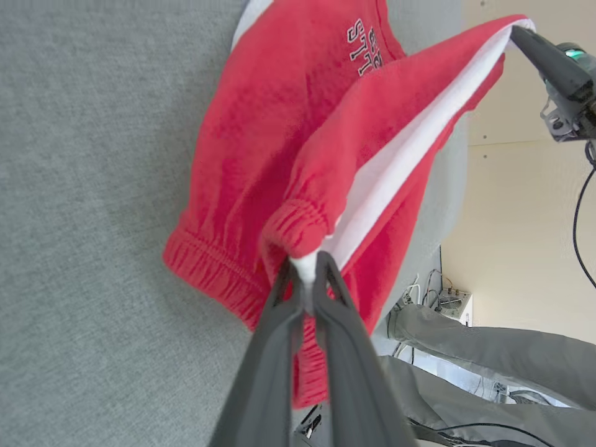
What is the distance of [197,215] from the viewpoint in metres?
0.15

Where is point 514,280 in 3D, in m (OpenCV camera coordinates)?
(0.989, 0.264, 1.373)

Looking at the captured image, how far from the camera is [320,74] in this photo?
21.1 centimetres

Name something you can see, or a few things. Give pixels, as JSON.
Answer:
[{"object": "garment", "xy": [302, 154]}]

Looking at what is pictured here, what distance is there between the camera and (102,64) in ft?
0.41

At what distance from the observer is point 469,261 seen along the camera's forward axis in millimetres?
1485

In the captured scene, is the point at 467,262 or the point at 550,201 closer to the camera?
the point at 550,201

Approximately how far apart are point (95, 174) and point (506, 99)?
138.5 cm

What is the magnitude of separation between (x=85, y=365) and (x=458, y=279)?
1716mm

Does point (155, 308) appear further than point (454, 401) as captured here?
No

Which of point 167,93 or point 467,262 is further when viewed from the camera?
point 467,262

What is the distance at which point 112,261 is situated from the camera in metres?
0.13

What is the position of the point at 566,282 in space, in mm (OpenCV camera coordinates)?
(1064, 236, 1174)

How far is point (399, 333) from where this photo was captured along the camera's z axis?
1.04m

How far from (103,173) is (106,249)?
3.3 cm

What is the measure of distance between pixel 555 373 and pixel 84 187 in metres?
0.98

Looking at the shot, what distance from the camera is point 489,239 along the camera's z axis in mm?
1375

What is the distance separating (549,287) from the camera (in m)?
1.26
